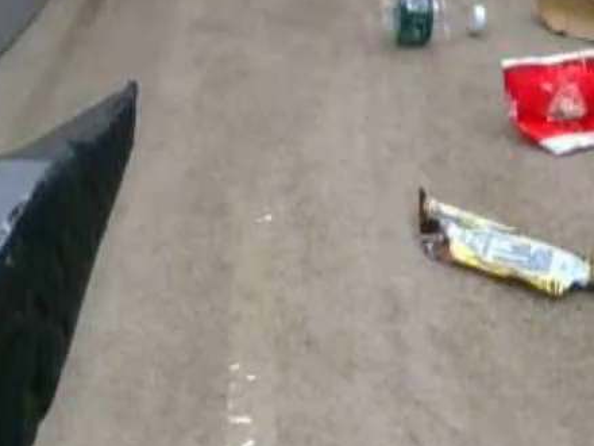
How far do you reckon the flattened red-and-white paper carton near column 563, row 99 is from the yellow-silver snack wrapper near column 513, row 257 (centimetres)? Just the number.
23.1
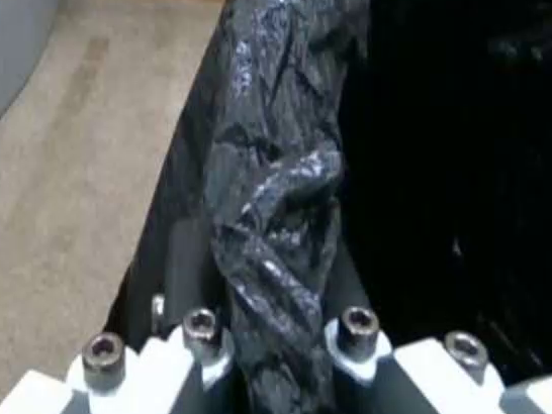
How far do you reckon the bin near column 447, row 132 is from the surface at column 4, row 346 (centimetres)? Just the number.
49.9
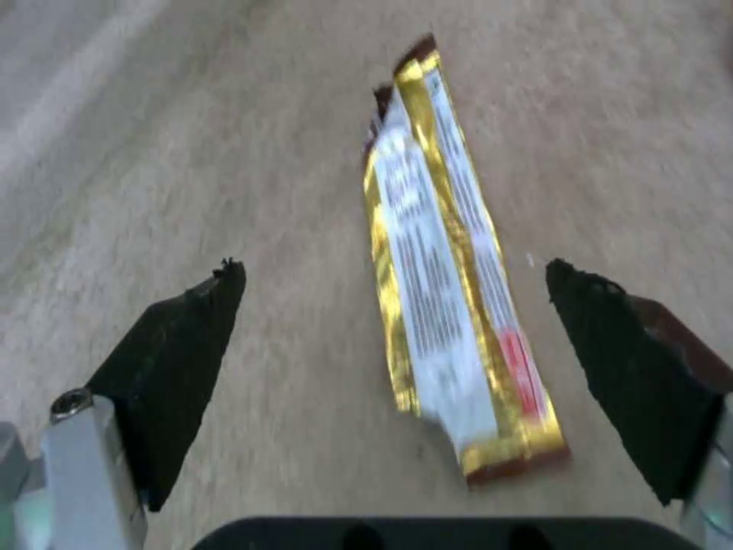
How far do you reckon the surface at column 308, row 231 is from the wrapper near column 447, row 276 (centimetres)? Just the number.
9.5
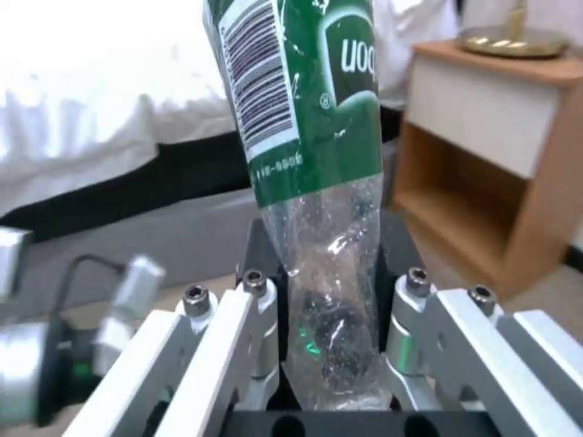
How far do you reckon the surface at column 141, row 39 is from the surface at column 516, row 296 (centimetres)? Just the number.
101.5
